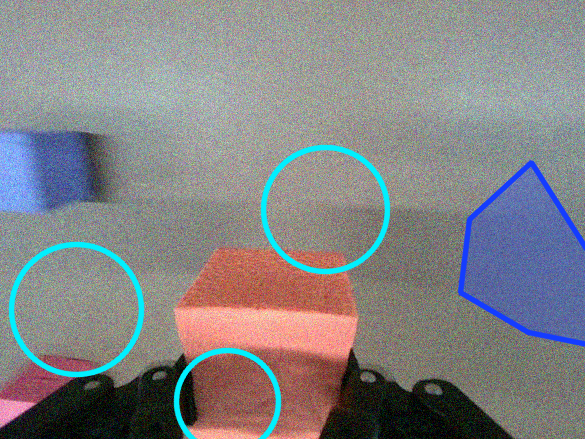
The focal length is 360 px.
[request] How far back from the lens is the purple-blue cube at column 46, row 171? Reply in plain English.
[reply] The purple-blue cube at column 46, row 171 sits about 0.269 meters away.
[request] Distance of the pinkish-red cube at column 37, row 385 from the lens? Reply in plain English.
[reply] The camera is 0.337 meters from the pinkish-red cube at column 37, row 385.
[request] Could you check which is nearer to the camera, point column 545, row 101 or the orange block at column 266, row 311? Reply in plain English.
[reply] the orange block at column 266, row 311
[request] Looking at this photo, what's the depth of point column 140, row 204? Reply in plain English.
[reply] Its depth is about 0.316 meters.
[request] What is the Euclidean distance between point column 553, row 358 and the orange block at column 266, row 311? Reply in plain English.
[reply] About 0.343 meters apart.
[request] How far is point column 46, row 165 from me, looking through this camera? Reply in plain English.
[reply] 0.269 meters, roughly.
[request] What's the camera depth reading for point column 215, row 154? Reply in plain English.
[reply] About 0.297 meters from the camera.
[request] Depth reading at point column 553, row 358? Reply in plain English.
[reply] Estimated at 0.327 meters.
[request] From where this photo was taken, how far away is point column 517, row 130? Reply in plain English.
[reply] Its depth is about 0.272 meters.
